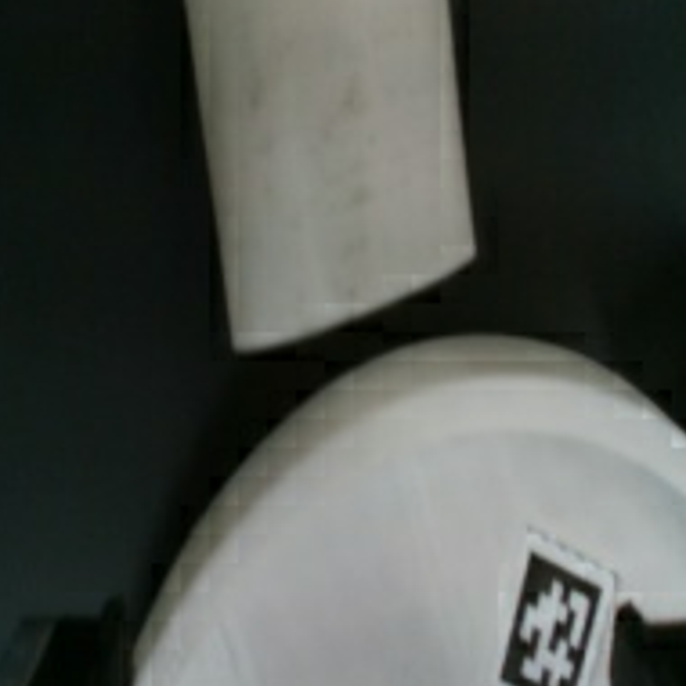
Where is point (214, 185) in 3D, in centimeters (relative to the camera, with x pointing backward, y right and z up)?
(-8.9, -2.0, 1.4)

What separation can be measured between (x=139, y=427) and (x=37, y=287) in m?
0.026

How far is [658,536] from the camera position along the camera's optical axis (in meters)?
0.130

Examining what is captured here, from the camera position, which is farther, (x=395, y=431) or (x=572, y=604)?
(x=572, y=604)

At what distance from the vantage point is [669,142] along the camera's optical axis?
0.427 ft

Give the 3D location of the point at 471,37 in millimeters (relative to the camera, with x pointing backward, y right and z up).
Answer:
(-122, 27, 36)

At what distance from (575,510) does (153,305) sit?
0.096 meters

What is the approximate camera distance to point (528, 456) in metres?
0.125

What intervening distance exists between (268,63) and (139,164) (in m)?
0.050

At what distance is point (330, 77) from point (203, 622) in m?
0.066

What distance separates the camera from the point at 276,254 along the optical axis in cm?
8.2

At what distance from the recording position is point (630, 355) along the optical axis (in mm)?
137

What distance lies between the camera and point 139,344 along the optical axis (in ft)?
0.402

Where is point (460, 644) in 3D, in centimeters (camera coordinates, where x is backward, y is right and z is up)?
(-13.0, 2.7, -3.9)

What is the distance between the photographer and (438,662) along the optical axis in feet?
0.426

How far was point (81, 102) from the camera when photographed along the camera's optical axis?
0.376 feet

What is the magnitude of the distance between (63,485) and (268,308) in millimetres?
69

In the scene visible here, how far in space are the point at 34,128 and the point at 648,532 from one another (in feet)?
0.460

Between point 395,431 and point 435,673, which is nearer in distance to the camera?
point 395,431

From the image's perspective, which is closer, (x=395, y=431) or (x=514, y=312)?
(x=395, y=431)

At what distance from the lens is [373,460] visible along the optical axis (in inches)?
4.36
